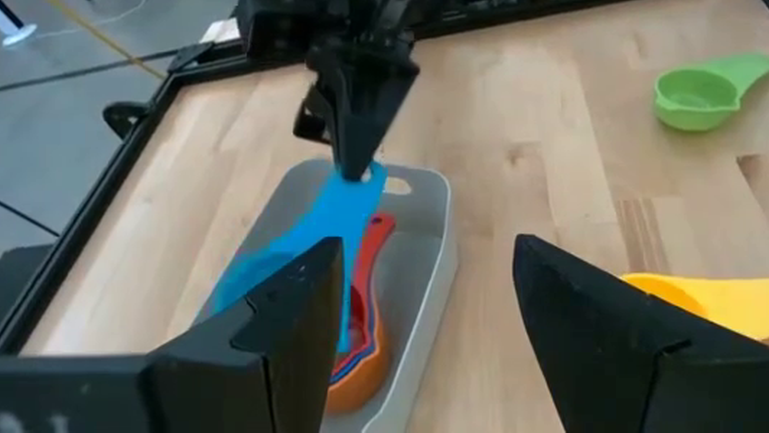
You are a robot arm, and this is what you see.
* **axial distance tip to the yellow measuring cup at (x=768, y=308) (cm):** 12.0
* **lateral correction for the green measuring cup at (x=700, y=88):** right
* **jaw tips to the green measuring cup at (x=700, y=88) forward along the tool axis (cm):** 28.8
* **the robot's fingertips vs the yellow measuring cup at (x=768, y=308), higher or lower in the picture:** higher
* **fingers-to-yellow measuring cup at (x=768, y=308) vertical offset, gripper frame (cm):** 10.0 down
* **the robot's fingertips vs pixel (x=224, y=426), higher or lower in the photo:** higher
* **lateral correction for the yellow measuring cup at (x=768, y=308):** right
